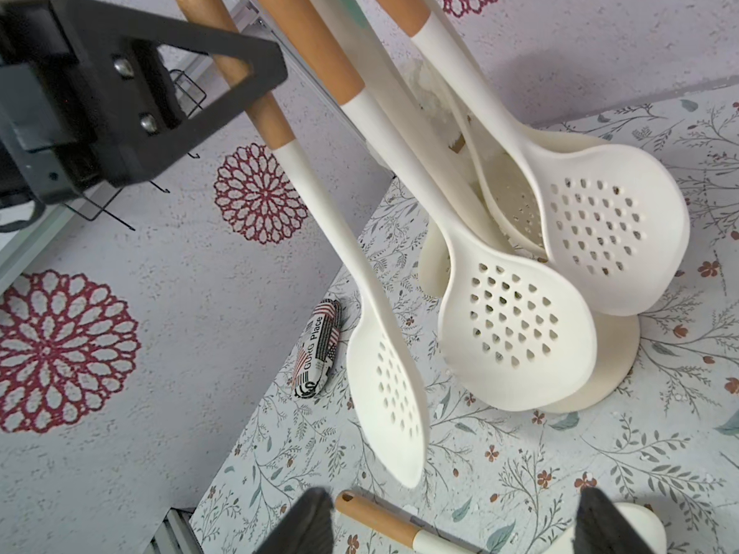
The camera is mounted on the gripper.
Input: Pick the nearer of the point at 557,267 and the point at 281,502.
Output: point at 557,267
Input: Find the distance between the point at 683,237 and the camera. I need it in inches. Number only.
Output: 9.1
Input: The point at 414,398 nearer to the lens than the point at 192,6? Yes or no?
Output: no
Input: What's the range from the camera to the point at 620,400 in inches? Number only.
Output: 12.4
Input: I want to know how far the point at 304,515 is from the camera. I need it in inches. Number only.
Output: 3.4
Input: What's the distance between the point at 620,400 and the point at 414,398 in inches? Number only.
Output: 7.5
